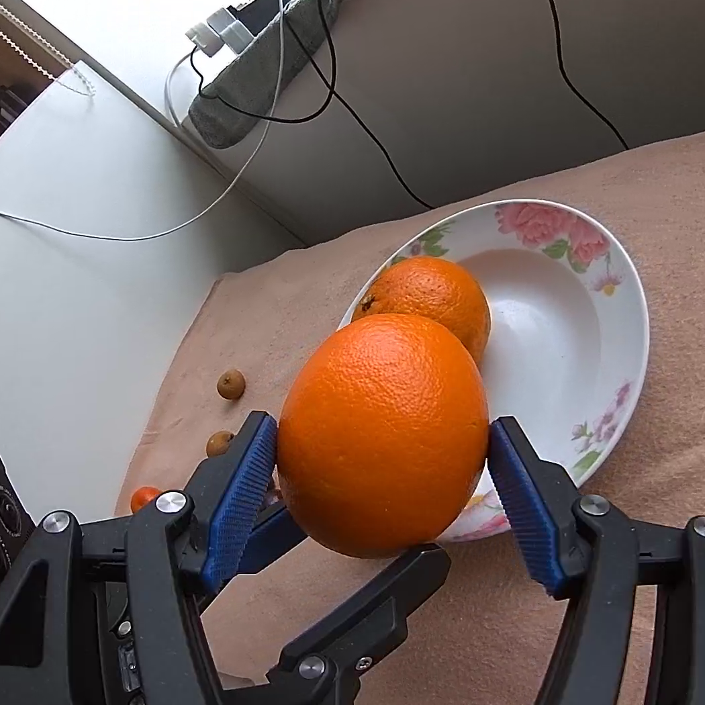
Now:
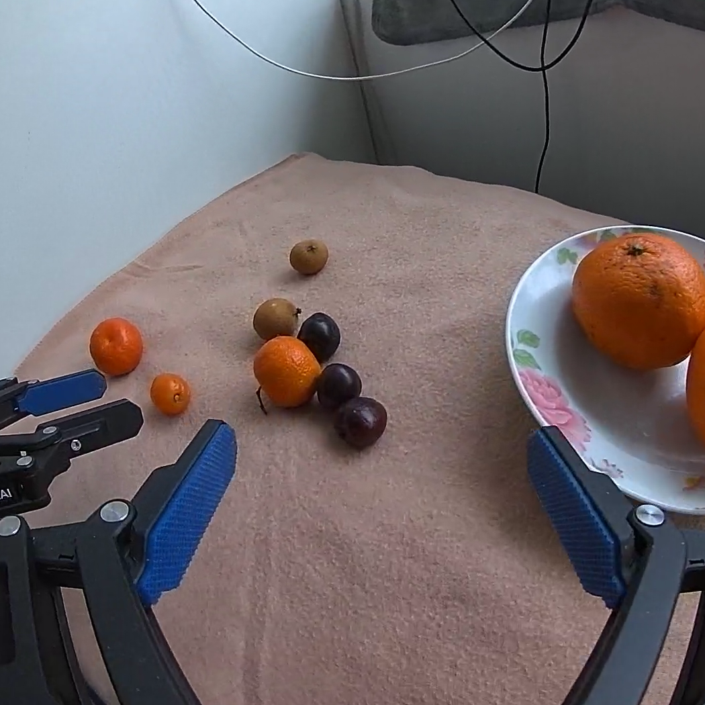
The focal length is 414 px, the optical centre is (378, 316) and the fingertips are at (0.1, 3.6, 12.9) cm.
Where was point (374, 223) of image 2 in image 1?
[268, 328]
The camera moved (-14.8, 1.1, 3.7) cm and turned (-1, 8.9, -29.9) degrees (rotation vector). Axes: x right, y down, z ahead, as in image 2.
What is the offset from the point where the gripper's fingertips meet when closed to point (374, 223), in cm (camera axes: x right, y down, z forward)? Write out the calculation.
Same point in image 1: (268, 328)
Lens distortion: small
Without the rotation = (268, 328) rotated by (1, -8.9, 29.9) degrees = (210, 245)
Disparity in x = 210 − 374 = -164 px
Pixels from centre = 210 − 378 = -168 px
Depth = (focal length × move right − pixels from centre × move ahead) / disparity = (414 × (-14.8) − (-168) × 3.7) / (-164) = (-6127.2 − (-621.6)) / (-164) = -5505.6 / (-164) = 33.6 cm
Right of the camera = (x − centre x) × depth / focal length = (374 − 378) × 33.6 / 414 = -0.3 cm
Down from the camera = (y − centre y) × depth / focal length = (223 − 316) × 33.6 / 414 = -7.5 cm
Offset = (right, down, depth) − fingertips = (-0.3, -7.5, 33.6) − (0.1, 3.6, 12.9) = (-0.4, -11.1, 20.7) cm
Is that point where the fingertips would close? no
